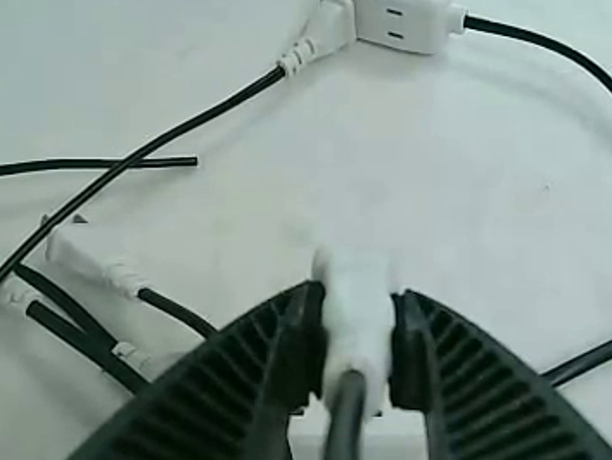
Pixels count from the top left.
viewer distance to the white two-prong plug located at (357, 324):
12.8 centimeters
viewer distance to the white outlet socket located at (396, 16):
28.6 centimeters
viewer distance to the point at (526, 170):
27.2 centimeters
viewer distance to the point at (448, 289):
25.2 centimeters
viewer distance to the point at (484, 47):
30.5 centimeters
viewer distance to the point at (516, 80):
29.4 centimeters
